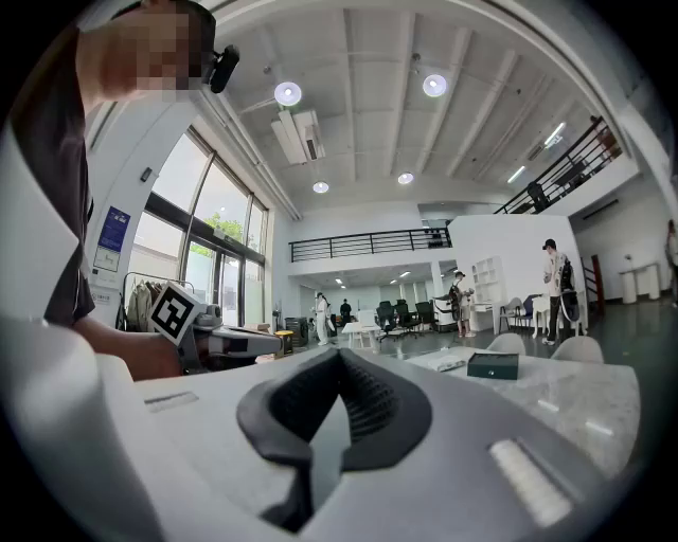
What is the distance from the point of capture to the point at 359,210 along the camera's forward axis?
20.351 ft

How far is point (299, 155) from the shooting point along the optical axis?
3912mm

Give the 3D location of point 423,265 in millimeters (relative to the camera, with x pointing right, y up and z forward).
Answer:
(3175, 195, 5662)

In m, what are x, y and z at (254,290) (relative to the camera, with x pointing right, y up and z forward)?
(-2.408, -0.576, 4.195)

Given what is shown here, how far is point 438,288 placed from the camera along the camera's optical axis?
5.13 meters

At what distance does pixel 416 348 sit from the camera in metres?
3.30

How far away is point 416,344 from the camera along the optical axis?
3579mm

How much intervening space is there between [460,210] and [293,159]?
817.0 centimetres

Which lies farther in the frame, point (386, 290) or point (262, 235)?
point (386, 290)

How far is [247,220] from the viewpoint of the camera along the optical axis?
3.96 metres

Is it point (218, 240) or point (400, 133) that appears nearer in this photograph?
point (218, 240)

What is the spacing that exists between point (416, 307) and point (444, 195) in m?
5.15

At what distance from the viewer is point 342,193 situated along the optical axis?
636.4cm

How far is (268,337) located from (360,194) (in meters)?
6.98

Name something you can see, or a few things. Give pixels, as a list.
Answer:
- green box (495,365)

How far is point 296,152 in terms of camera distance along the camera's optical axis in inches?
150.78

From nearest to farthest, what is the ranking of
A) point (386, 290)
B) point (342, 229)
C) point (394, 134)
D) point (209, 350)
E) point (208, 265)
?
1. point (209, 350)
2. point (208, 265)
3. point (394, 134)
4. point (342, 229)
5. point (386, 290)

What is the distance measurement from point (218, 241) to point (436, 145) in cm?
771.5
